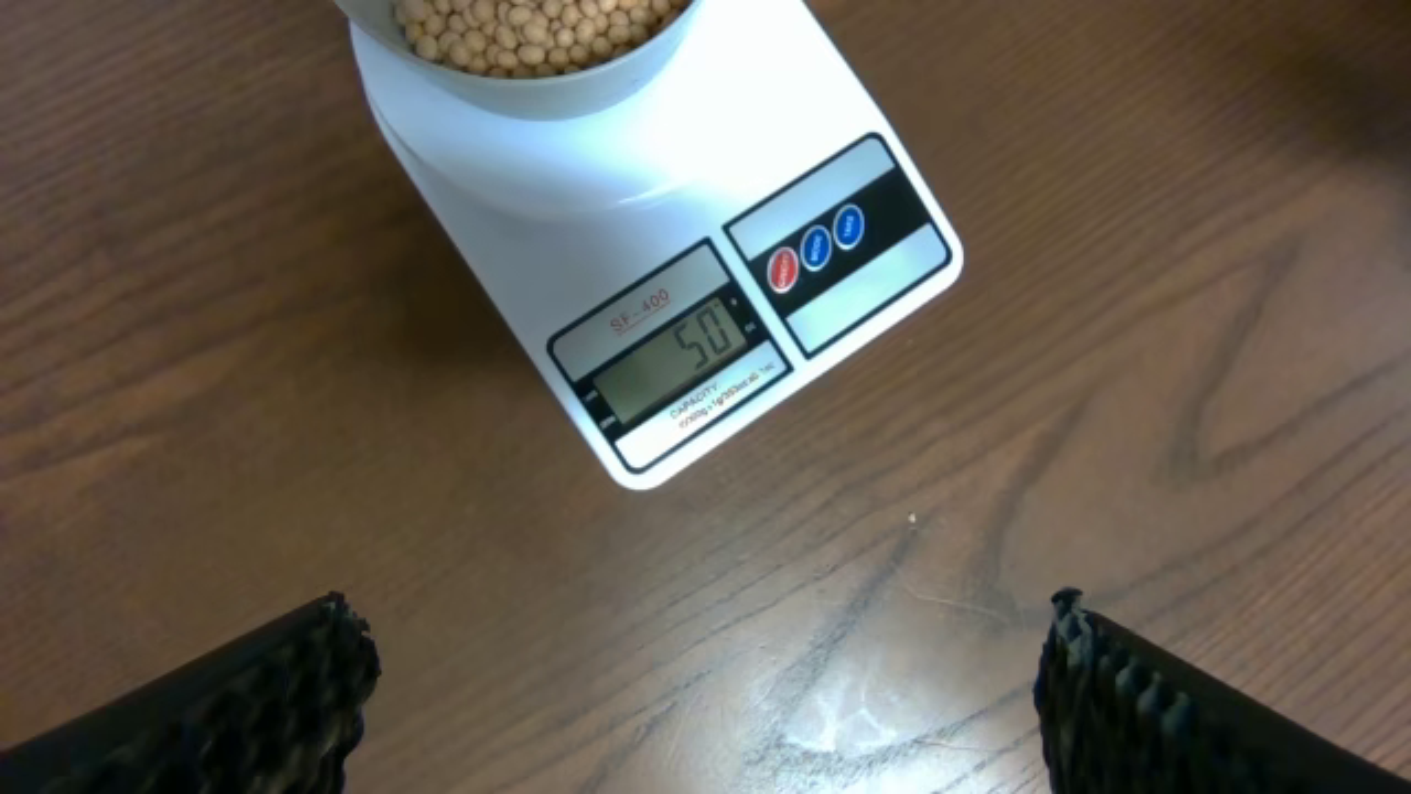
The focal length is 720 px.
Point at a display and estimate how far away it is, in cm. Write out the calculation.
Position in the image: (697, 342)
Opposite edges: (606, 400), (732, 322)
Apparent size = sqrt((732 - 606)^2 + (400 - 322)^2) = 148 px
Real size ≈ 5.1 cm
Distance from the camera = focal length * real size / apparent size = 720 * 5.1 / 148 = 24.8 cm
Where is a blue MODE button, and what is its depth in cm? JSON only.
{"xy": [849, 223], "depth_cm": 25.5}
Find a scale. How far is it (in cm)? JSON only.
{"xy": [702, 234], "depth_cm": 24.8}
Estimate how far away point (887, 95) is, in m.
0.281
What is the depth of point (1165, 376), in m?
0.279
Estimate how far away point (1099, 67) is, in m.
0.289
